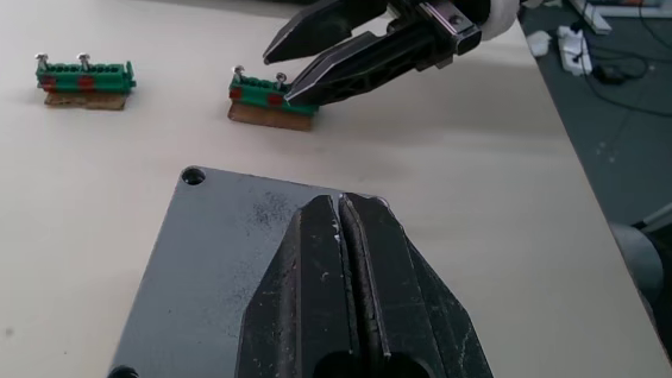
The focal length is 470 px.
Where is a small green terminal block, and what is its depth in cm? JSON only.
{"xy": [83, 77], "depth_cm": 24.6}
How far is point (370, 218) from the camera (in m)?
0.078
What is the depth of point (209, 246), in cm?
14.2
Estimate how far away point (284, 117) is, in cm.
25.7
